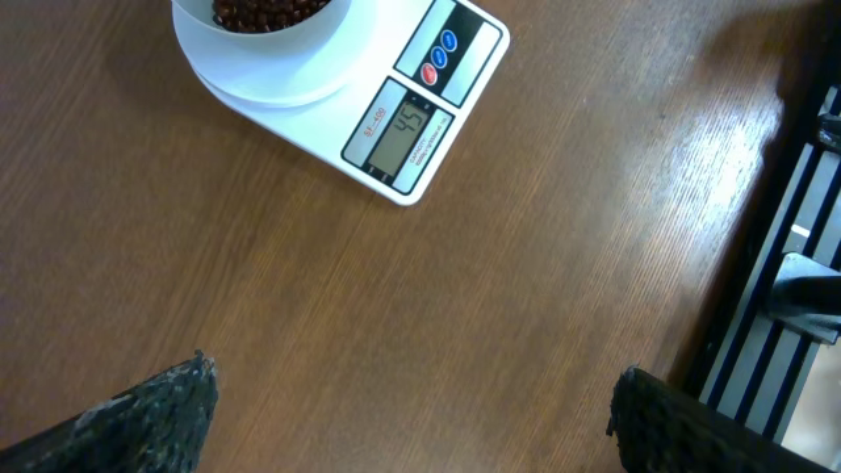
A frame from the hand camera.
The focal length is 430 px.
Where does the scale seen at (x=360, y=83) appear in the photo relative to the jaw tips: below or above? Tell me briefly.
The scale seen at (x=360, y=83) appears above the jaw tips in the photo.
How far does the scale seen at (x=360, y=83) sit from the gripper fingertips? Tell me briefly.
About 25.0cm from the scale.
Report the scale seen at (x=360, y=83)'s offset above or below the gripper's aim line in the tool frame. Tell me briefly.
Move 3.8cm up.
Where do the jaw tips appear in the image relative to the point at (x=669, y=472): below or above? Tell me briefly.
In the image, the jaw tips are above the point at (x=669, y=472).
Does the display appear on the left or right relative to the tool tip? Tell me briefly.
Left, that's it.
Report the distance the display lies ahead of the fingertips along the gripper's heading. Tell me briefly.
Roughly 23.1cm.
